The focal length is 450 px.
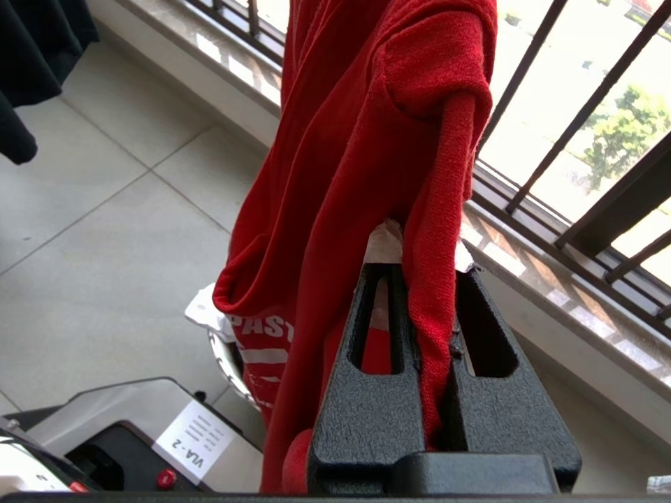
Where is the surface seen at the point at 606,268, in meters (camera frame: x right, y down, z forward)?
(0.560, 0.035, 0.886)

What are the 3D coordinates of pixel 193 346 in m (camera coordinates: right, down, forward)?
(-0.322, 0.217, 1.072)

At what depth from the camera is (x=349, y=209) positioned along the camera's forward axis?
13.6 cm

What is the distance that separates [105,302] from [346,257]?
1.113m

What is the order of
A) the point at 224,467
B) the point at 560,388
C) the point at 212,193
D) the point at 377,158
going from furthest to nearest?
the point at 212,193 → the point at 560,388 → the point at 224,467 → the point at 377,158

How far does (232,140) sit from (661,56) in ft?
3.586

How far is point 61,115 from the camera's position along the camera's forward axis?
1.381 meters

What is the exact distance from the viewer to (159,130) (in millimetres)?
1379

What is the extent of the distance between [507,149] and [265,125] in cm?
63.3

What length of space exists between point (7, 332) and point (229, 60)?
80.6cm

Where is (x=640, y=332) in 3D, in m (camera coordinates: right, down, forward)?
(0.616, 0.163, 0.857)

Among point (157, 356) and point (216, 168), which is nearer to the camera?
point (157, 356)

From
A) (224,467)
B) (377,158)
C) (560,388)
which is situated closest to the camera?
(377,158)

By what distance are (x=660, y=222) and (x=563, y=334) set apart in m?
0.300

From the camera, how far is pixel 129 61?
150.8 centimetres

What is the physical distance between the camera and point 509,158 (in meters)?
0.919

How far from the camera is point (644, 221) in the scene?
80.5 centimetres

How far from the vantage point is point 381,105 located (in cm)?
11.7

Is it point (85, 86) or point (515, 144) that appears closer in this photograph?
point (515, 144)

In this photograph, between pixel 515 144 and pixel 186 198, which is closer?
pixel 515 144

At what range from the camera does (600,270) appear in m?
0.883

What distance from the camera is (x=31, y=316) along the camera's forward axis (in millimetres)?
1079

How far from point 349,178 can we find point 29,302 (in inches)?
47.05
